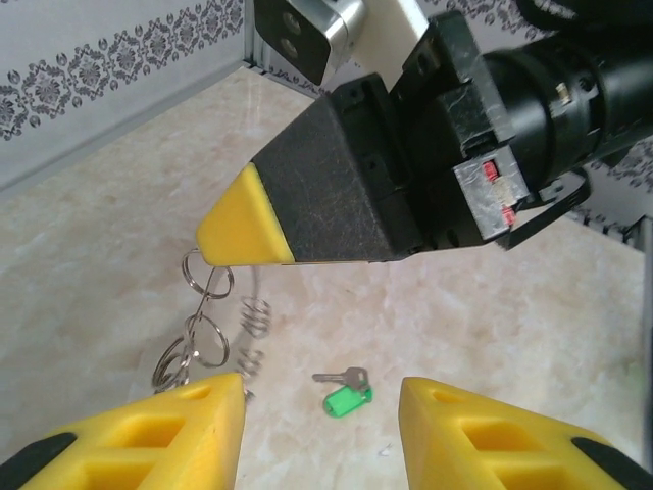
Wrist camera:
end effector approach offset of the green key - 19.9cm
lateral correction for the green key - right
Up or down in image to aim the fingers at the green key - down
